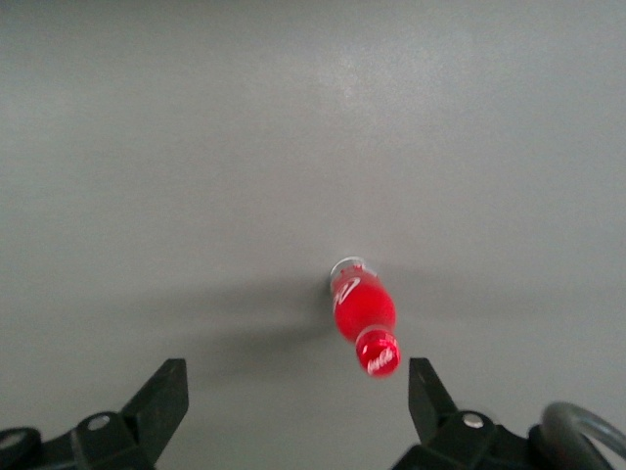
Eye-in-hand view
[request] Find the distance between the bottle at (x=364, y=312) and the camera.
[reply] 276 mm
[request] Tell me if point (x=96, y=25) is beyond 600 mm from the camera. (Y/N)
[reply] N
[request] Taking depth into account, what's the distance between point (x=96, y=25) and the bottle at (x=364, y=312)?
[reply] 379 mm
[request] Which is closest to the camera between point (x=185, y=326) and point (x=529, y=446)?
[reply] Point (x=529, y=446)
